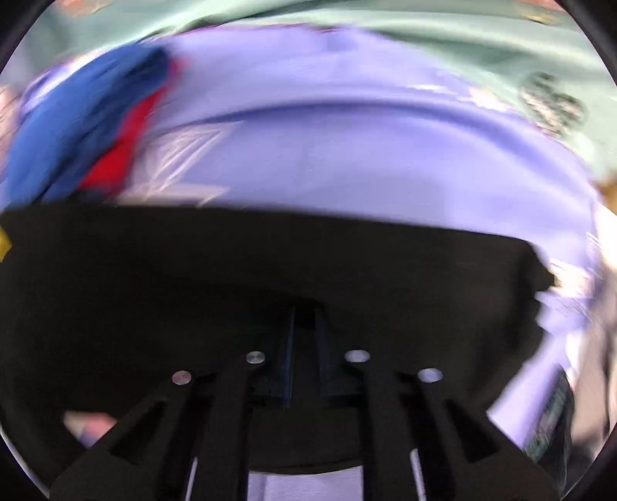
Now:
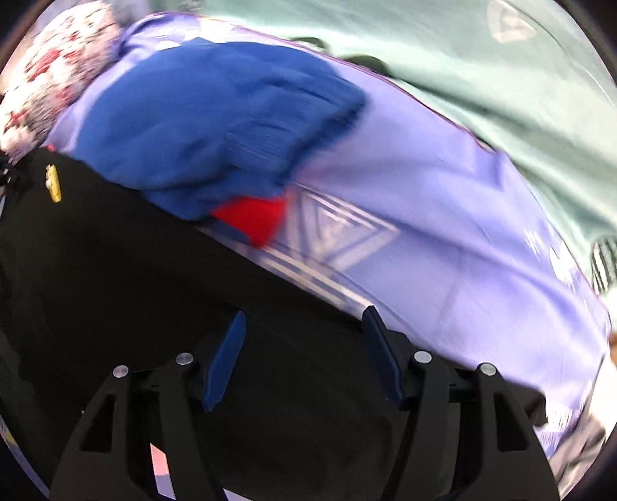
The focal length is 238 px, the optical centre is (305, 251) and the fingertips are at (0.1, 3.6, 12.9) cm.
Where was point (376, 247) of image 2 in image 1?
[216, 143]
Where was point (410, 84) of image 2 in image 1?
[243, 18]
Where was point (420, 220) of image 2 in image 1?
[258, 102]
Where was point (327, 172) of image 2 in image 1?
[172, 113]
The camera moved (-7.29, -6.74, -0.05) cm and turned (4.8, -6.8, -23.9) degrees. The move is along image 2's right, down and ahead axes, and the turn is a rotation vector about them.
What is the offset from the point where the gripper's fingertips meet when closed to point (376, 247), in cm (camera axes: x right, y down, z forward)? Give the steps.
In image 1: (216, 143)
Lens distortion: too large to triangulate
Depth by eye ≈ 15.3 cm
Right of the camera = (x − centre x) × depth / focal length = (376 − 305) × 15.3 / 238 = 4.6 cm
Down from the camera = (y − centre y) × depth / focal length = (247 − 251) × 15.3 / 238 = -0.3 cm
Offset = (right, down, depth) − fingertips = (4.6, -0.3, 15.3) − (0.1, 3.6, 12.9) = (4.5, -3.9, 2.4) cm
Is that point where the fingertips would close? no
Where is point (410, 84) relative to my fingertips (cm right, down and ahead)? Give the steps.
In image 1: (243, 18)
Lens distortion: too large to triangulate
Depth by eye ≈ 19.5 cm
Right of the camera ≈ 11.7 cm
Down from the camera ≈ -18.6 cm
Offset = (right, down, depth) − fingertips = (11.7, -18.6, 19.5) − (0.1, 3.6, 12.9) = (11.6, -22.2, 6.6) cm
Is that point where the fingertips would close? no
